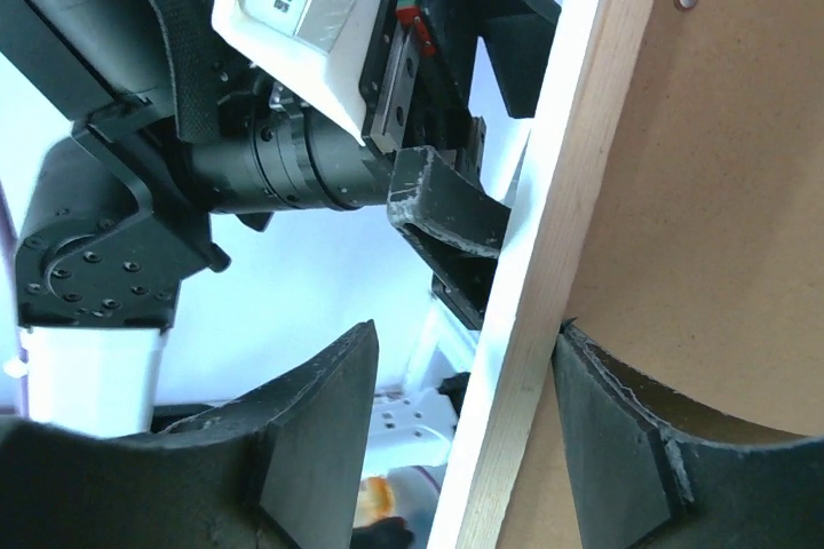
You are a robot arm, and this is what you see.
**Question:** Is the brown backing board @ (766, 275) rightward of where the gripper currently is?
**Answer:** yes

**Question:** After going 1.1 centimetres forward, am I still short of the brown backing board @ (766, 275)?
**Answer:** yes

